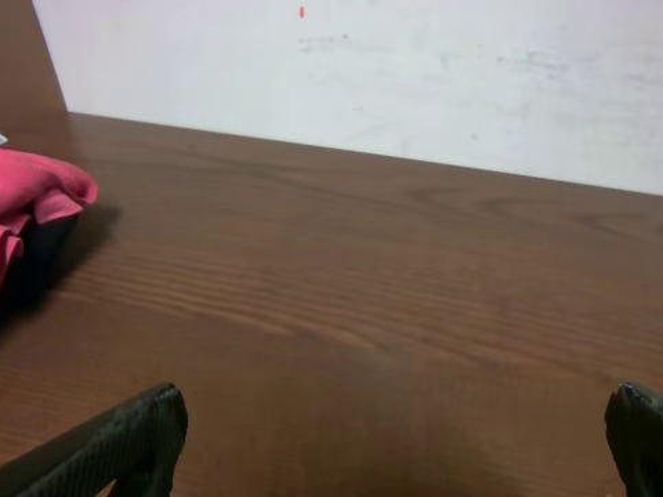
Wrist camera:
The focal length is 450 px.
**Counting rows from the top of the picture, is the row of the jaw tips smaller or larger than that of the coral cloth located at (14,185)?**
larger

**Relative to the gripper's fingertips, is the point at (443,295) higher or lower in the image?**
higher

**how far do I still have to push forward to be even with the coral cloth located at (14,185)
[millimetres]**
about 228 millimetres

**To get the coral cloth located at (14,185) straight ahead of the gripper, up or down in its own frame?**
down

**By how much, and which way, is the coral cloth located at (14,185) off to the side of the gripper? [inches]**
left by 10.7 inches

